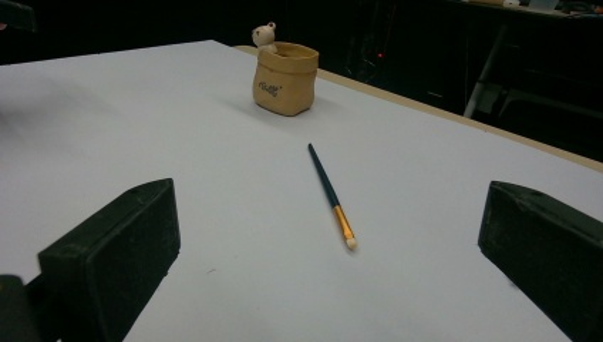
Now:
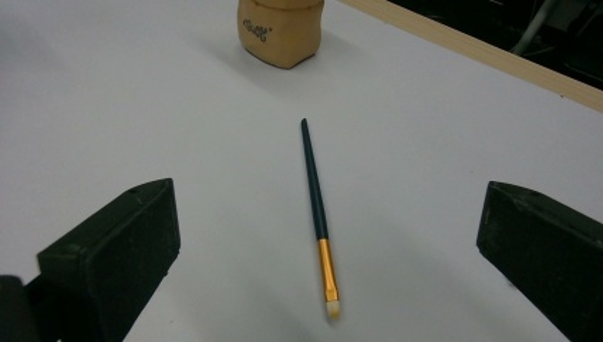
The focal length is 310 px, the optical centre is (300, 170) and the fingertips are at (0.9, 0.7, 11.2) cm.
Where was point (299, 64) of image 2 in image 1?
[300, 113]
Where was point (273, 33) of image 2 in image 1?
[283, 90]
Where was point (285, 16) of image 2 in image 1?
[291, 78]
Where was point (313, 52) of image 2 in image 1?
[309, 106]
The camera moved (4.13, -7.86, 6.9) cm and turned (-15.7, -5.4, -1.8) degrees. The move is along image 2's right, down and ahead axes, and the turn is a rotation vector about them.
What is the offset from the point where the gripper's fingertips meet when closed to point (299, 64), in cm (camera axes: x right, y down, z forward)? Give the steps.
Same point in image 1: (300, 113)
Lens distortion: small
Without the rotation = (300, 113) rotated by (15.7, 5.4, 1.8) degrees = (334, 18)
Shift in y = 18 - 64 = -46 px
Pixels from centre = 18 - 170 = -152 px
Depth = (focal length * move down - pixels from centre * move ahead) / shift = (310 * (-7.86) - (-152) * 6.9) / (-46) = (-2436.6 - (-1048.8)) / (-46) = -1387.8 / (-46) = 30.2 cm
Right of the camera = (x - centre x) * depth / focal length = (299 - 300) * 30.2 / 310 = -0.1 cm
Down from the camera = (y - centre y) * depth / focal length = (64 - 170) * 30.2 / 310 = -10.3 cm
Offset = (right, down, depth) - fingertips = (-0.1, -10.3, 30.2) - (0.9, 0.7, 11.2) = (-1.0, -11.0, 19.0) cm
Would closing now pinch that exact spot? no
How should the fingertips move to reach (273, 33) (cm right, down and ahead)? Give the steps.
Same point in image 1: (283, 90)
Lens distortion: small
Without the rotation = (283, 90) rotated by (15.7, 5.4, 1.8) degrees = (316, -10)
Shift in x = 316 - 273 = 43 px
Pixels from centre = 316 - 300 = 16 px
Depth = (focal length * move right - pixels from centre * move ahead) / shift = (310 * 4.13 - 16 * 6.9) / 43 = (1280.3 - 110.4) / 43 = 1169.9 / 43 = 27.2 cm
Right of the camera = (x - centre x) * depth / focal length = (273 - 300) * 27.2 / 310 = -2.4 cm
Down from the camera = (y - centre y) * depth / focal length = (33 - 170) * 27.2 / 310 = -12.0 cm
Offset = (right, down, depth) - fingertips = (-2.4, -12.0, 27.2) - (0.9, 0.7, 11.2) = (-3.3, -12.7, 16.0) cm
Would closing now pinch that exact spot? no
